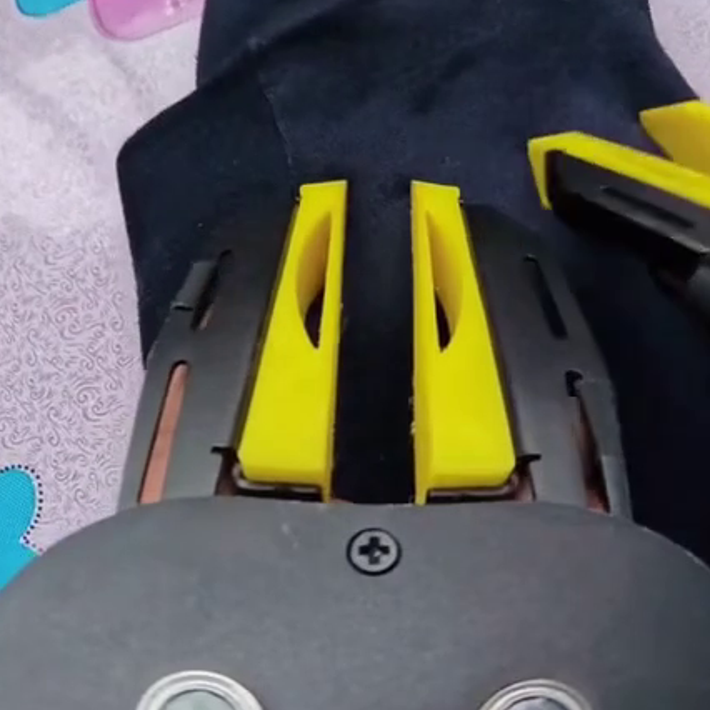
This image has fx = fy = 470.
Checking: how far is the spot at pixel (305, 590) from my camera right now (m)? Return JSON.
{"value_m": 0.057}

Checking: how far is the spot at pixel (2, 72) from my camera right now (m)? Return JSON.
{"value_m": 0.236}

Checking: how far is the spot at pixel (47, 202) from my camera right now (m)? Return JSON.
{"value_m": 0.228}

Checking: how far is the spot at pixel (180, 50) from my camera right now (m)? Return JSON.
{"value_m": 0.233}

